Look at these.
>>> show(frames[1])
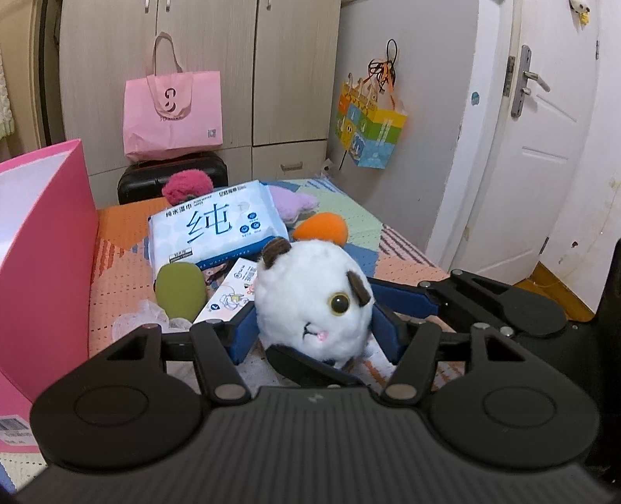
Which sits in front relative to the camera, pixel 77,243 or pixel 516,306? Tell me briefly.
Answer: Pixel 516,306, I think.
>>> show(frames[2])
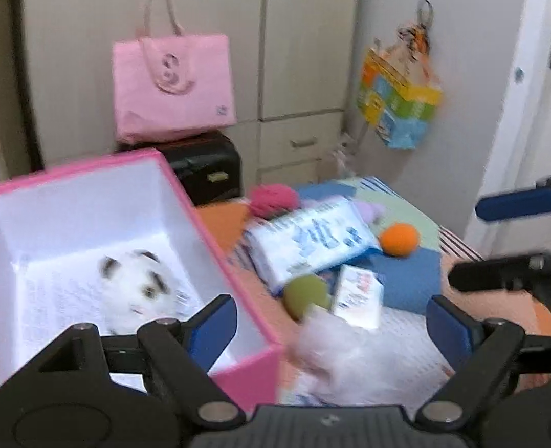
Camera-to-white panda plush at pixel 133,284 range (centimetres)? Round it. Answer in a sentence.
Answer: The camera is 29 cm from the white panda plush at pixel 133,284.
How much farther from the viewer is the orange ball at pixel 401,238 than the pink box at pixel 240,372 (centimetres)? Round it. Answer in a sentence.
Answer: That's about 23 cm.
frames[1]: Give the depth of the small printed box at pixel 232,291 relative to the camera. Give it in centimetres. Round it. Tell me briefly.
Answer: 21 cm, roughly.
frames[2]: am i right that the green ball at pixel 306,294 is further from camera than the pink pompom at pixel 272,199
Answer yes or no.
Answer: No.
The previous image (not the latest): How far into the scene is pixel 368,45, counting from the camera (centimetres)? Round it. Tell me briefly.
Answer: Estimated at 83 cm.
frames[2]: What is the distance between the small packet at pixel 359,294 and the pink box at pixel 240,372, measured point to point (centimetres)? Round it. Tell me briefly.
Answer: Roughly 20 cm.
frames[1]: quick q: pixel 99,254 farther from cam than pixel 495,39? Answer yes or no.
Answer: No.
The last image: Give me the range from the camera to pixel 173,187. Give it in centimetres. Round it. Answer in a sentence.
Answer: The camera is 35 cm from pixel 173,187.
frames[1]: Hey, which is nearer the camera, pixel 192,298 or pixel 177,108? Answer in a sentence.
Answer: Pretty sure it's pixel 192,298.
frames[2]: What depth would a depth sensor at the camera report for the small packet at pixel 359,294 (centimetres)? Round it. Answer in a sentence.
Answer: The depth is 36 cm.
